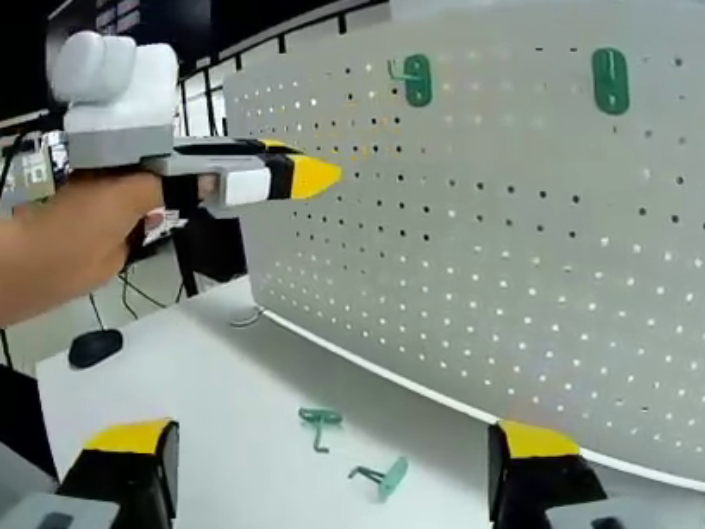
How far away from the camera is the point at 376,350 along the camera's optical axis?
41.3cm

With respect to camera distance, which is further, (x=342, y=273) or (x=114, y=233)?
(x=342, y=273)

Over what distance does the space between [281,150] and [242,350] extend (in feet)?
1.03

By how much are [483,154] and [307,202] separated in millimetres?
218

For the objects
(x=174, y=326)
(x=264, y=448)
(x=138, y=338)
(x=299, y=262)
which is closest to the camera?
(x=264, y=448)

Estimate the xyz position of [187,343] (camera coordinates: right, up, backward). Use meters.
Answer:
(-0.244, -0.120, -0.494)

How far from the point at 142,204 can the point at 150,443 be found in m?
0.14

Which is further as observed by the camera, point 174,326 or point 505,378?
point 174,326

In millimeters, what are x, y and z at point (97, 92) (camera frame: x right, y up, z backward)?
(-124, 85, -132)

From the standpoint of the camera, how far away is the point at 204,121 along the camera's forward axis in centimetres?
491.5

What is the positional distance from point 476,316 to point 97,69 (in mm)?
327

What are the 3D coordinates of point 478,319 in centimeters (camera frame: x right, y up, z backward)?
(11.2, -4.9, -30.8)

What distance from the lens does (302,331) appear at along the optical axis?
518mm

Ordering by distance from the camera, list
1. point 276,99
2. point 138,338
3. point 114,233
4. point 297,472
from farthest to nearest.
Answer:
point 138,338
point 276,99
point 297,472
point 114,233

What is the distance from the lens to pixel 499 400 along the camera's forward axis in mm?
317

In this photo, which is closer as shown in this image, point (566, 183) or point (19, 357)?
point (566, 183)

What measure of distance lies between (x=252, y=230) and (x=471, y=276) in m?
0.33

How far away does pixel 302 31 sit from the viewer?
383.1cm

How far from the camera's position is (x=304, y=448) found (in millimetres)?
318

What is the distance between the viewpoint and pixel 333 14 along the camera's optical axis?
3.45m

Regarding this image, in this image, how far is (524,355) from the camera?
0.28 meters

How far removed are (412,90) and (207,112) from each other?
548.1cm

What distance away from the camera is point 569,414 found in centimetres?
26.6
